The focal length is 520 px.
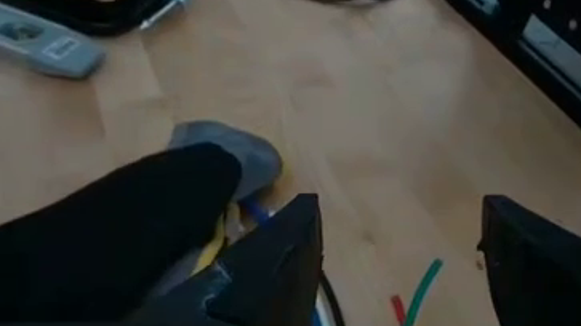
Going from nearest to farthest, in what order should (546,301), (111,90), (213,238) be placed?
(546,301), (213,238), (111,90)

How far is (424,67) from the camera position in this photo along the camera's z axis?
44.1 cm

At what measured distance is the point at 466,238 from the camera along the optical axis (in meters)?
0.324

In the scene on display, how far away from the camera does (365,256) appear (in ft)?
1.024

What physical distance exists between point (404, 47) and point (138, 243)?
29.8 cm

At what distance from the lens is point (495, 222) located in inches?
3.71

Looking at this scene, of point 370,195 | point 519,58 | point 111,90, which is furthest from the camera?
point 519,58

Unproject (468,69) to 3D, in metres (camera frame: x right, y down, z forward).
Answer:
(0.157, -0.082, 0.444)

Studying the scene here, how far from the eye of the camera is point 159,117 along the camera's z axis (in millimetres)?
377

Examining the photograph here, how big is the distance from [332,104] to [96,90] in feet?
0.561

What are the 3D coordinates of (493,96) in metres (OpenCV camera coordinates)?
(0.170, -0.055, 0.420)

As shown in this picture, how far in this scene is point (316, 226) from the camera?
99 millimetres

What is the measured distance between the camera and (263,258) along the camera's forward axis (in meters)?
0.078

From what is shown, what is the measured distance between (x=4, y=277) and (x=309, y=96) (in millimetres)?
231

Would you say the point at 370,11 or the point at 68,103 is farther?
the point at 370,11

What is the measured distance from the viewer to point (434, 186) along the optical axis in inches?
13.82

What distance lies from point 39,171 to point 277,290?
306mm

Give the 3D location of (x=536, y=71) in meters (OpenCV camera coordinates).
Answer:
(0.217, -0.080, 0.435)

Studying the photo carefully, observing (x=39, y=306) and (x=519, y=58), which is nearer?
(x=39, y=306)

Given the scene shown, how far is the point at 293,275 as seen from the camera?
81 mm

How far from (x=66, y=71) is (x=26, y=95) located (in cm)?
3.0

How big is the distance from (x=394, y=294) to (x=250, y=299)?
0.245 m

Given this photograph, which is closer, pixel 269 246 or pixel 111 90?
pixel 269 246
